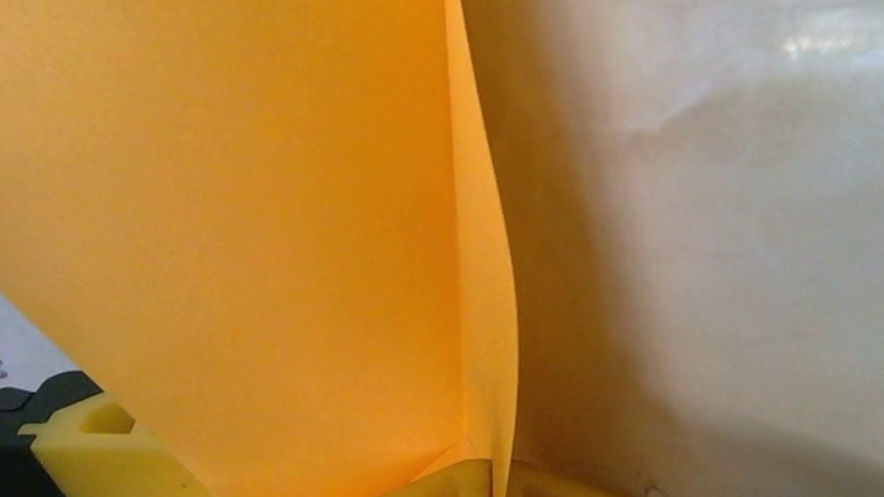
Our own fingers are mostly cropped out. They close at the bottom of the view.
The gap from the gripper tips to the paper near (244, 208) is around 6 centimetres.
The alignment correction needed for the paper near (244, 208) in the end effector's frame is 4 centimetres to the left and 4 centimetres up.
